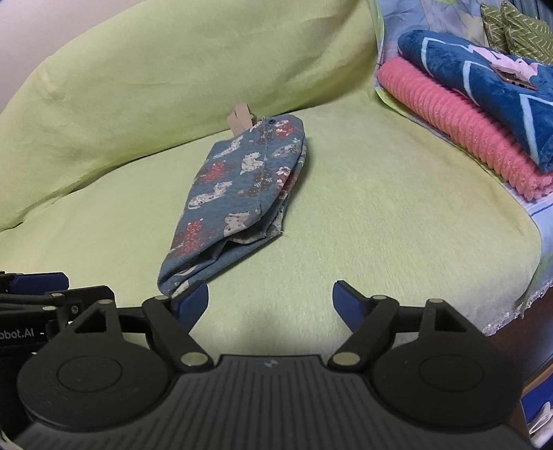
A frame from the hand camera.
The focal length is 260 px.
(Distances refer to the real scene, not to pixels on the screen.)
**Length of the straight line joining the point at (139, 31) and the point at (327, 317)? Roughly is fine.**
I get 26 inches.

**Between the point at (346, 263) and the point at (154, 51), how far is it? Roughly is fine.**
Around 23 inches, point to point.

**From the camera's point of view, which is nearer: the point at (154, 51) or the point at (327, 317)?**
It looks like the point at (327, 317) is nearer.

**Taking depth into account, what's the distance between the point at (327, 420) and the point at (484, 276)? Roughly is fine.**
My estimate is 9 inches.

